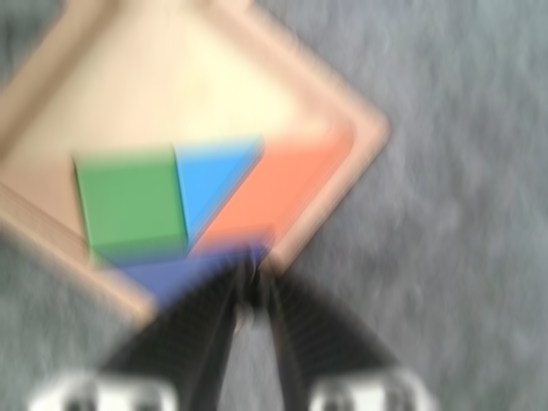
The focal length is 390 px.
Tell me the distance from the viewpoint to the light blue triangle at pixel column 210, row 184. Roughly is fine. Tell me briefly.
Around 6 inches.
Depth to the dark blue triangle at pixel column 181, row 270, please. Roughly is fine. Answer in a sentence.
The dark blue triangle at pixel column 181, row 270 sits about 6 inches away.
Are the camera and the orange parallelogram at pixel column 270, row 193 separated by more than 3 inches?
yes
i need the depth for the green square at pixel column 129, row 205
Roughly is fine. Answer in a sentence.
The camera is 6 inches from the green square at pixel column 129, row 205.
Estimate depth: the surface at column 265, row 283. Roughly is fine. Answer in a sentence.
That's 5 inches.
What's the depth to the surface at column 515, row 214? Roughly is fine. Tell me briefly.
Roughly 7 inches.
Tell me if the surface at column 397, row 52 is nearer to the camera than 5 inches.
no
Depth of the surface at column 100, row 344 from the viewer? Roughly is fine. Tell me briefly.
Estimated at 6 inches.
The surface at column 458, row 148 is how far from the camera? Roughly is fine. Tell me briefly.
Around 7 inches.
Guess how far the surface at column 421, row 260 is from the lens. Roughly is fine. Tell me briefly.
About 7 inches from the camera.
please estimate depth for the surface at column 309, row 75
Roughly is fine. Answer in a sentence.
The surface at column 309, row 75 sits about 6 inches away.
